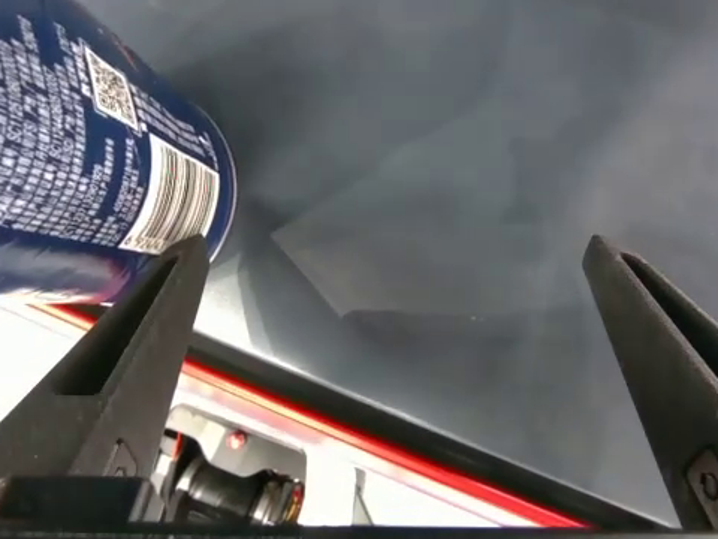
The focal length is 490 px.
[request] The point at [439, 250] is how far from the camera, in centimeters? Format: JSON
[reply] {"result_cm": 14.6}
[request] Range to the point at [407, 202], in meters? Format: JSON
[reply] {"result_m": 0.148}
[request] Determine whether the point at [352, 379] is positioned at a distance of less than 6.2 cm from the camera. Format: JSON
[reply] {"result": false}
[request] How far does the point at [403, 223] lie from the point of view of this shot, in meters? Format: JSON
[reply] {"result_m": 0.147}
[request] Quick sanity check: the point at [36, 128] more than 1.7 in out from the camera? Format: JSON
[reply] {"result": true}
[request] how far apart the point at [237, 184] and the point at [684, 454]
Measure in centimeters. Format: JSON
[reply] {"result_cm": 12.7}
